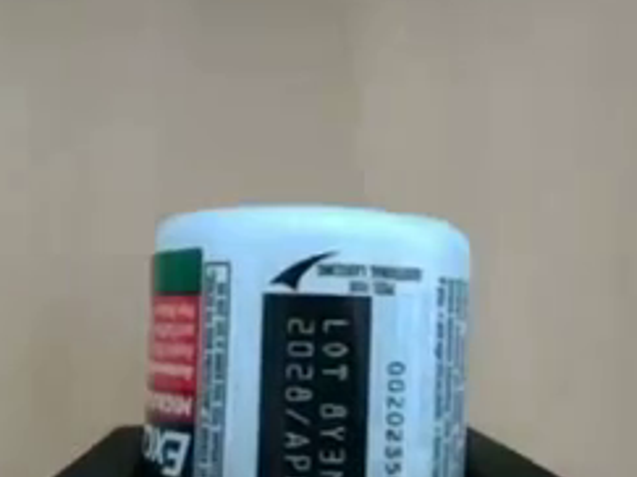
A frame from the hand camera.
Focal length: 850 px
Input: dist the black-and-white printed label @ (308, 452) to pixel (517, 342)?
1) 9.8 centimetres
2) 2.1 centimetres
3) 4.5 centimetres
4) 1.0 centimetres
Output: 1
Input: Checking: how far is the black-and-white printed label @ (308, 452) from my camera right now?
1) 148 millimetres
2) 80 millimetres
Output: 2
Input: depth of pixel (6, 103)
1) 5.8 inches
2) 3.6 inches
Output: 1
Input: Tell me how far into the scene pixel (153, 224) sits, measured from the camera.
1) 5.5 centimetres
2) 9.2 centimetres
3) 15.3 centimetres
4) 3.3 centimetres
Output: 3
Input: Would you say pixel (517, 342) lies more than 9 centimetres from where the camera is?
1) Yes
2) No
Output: 1
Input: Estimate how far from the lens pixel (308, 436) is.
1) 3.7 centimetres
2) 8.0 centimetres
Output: 2
